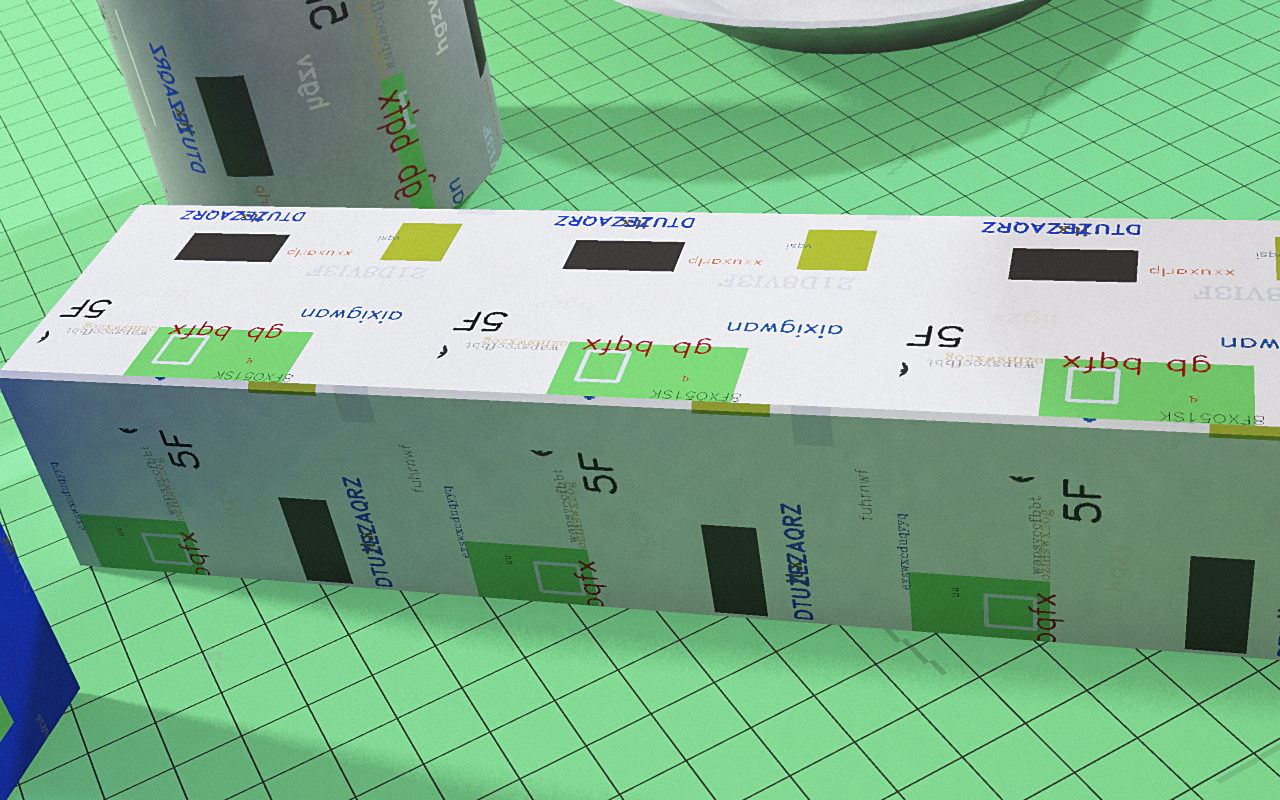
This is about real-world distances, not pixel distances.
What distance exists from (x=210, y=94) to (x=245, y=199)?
22 mm

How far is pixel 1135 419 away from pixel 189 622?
14.0cm

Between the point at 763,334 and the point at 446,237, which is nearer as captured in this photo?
the point at 763,334

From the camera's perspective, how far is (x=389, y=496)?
250 millimetres

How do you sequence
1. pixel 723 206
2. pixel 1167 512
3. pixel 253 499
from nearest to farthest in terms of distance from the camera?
pixel 1167 512 → pixel 253 499 → pixel 723 206

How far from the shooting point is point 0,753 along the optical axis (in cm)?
23.8

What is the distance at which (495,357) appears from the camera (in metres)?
0.240

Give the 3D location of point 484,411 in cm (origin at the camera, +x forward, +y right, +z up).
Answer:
(23.5, -2.1, -0.2)

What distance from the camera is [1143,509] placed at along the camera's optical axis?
0.715 feet

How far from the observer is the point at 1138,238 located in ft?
0.789

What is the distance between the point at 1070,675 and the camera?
0.232m

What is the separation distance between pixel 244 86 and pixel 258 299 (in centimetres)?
6.4

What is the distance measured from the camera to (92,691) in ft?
0.839

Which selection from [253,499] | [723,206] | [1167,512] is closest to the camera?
[1167,512]

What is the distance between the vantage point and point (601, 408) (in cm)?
23.0

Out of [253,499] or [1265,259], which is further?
[253,499]

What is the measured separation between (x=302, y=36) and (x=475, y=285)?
0.248 feet

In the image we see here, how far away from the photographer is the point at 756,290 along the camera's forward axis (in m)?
0.244

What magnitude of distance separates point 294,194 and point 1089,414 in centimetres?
16.4

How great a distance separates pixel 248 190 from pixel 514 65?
9.1cm

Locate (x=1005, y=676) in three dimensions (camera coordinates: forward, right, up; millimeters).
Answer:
(233, 48, -36)

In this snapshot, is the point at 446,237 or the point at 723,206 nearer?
the point at 446,237

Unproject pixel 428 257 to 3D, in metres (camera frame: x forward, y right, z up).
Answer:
(0.262, -0.031, 0.021)
